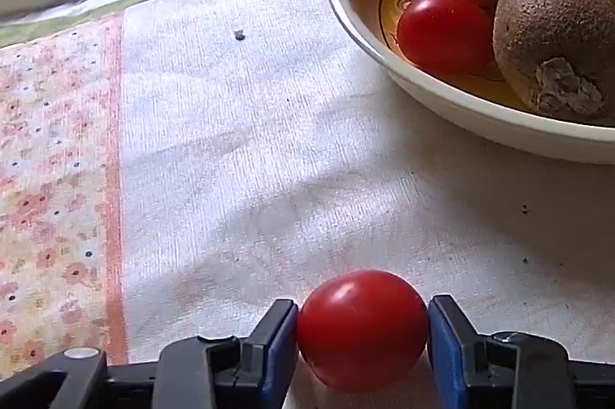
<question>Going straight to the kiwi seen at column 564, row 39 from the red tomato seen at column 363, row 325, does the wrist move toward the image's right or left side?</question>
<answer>right</answer>
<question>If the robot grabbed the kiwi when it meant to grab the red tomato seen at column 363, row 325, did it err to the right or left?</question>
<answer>right</answer>
